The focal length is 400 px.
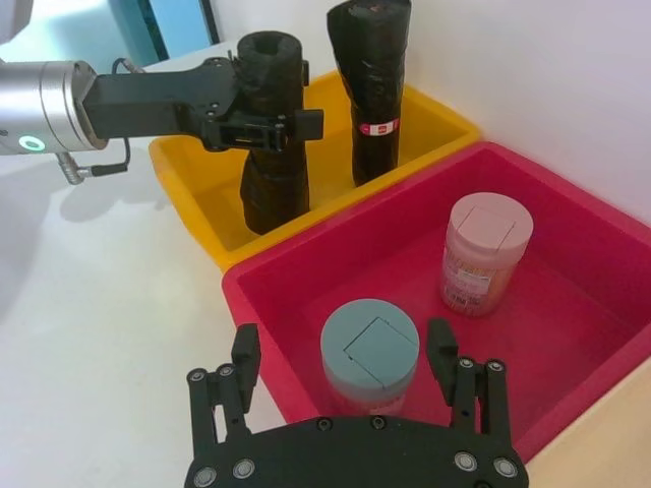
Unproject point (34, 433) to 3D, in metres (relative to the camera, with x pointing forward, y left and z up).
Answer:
(0.274, 0.202, -0.131)

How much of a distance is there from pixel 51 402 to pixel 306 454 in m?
0.274

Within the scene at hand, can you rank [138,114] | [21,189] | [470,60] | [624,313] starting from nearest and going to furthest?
[138,114] < [624,313] < [470,60] < [21,189]

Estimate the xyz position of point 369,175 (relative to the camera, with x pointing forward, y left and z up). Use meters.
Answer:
(0.367, -0.039, 0.063)

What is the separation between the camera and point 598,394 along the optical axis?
0.180 meters

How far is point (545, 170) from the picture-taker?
0.295 metres

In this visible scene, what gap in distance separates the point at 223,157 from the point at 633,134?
1.097 ft

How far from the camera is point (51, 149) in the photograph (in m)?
0.259

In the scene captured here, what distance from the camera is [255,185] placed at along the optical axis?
0.315m

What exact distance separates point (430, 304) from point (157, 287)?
0.226 meters

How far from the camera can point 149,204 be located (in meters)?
0.406

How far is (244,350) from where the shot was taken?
155 millimetres

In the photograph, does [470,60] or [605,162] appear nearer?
[605,162]

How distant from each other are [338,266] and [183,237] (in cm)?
16.0

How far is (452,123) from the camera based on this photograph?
0.344 metres

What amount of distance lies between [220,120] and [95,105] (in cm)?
8.2

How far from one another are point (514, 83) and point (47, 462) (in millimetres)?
419

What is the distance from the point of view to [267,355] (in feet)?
0.703

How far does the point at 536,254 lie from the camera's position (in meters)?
0.318

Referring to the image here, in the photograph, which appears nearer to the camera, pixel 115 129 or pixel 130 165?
pixel 115 129

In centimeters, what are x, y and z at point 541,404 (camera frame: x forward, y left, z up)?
(25.0, -13.5, -10.1)

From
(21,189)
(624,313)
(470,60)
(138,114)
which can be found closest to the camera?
(138,114)

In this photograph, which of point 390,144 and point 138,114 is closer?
point 138,114
